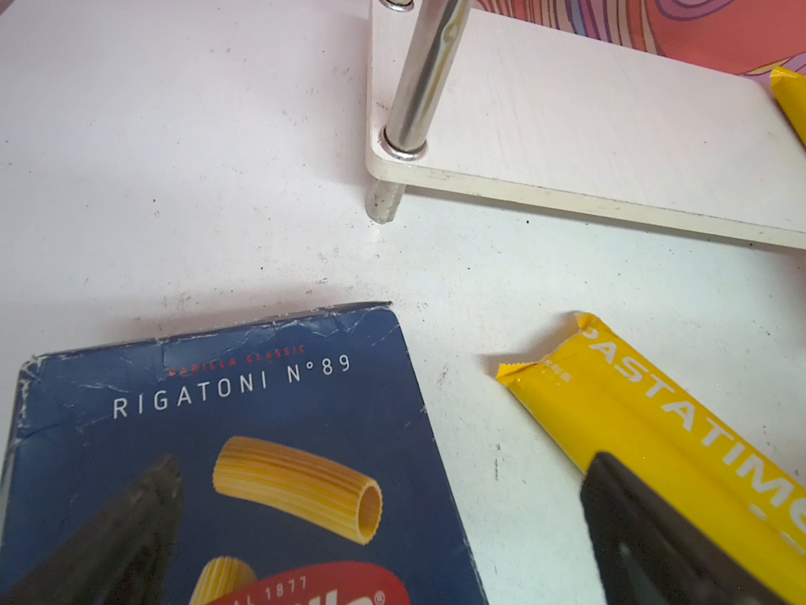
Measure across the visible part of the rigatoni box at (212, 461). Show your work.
Actual span ≈ 14.5 cm
Opposite edges: (5, 461), (440, 461)
Span in pixels = 440 - 5 = 435 px
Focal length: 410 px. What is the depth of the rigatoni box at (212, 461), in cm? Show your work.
Depth = focal length · actual span / span in pixels = 410 · 14.5 / 435 = 13.7 cm
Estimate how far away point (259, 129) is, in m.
0.320
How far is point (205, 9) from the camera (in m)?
0.388
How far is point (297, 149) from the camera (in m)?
0.318
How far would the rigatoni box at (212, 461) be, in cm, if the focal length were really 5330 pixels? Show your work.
Depth = focal length · actual span / span in pixels = 5330 · 14.5 / 435 = 177.7 cm
